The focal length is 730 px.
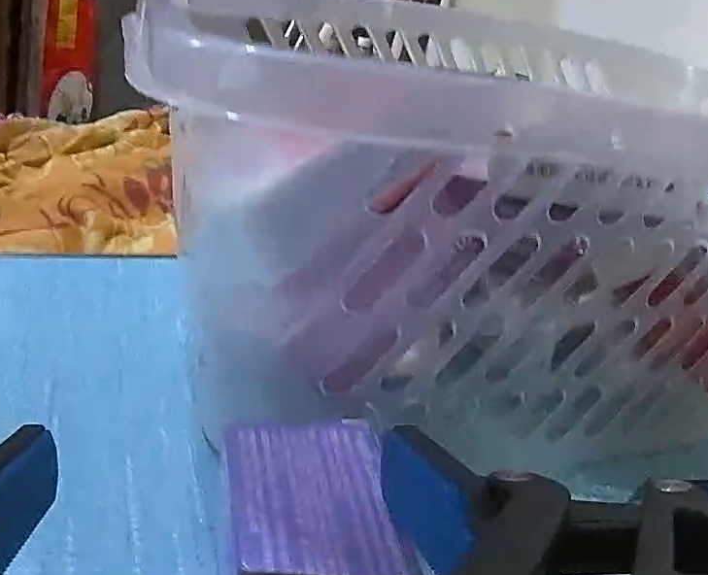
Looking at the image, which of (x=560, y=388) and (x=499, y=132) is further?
(x=560, y=388)

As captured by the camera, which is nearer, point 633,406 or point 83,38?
point 633,406

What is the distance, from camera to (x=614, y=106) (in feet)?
0.521

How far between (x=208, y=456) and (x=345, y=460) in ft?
0.222

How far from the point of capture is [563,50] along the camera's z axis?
1.145ft

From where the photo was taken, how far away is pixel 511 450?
9.04 inches

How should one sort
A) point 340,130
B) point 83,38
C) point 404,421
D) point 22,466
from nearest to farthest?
point 22,466 < point 340,130 < point 404,421 < point 83,38

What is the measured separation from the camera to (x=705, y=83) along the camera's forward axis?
1.110 feet

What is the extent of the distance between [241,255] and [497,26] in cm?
22.2

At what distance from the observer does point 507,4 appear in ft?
4.566

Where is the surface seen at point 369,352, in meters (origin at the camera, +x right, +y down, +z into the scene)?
(0.004, 0.017, 0.188)

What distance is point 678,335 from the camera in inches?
8.86

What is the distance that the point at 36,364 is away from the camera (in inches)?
9.50

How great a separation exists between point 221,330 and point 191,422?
0.179 feet

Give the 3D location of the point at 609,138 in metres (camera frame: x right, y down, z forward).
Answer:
(0.062, -0.034, 0.162)

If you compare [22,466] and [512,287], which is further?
[512,287]

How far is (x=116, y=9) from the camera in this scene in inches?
94.64

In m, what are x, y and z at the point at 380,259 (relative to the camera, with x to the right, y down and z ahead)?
(0.006, -0.006, 0.172)

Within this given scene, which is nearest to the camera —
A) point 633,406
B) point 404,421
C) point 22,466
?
point 22,466

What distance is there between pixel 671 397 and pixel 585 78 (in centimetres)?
18.5

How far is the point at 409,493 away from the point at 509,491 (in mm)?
34

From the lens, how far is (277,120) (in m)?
0.146

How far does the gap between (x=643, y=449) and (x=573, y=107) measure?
6.12 inches
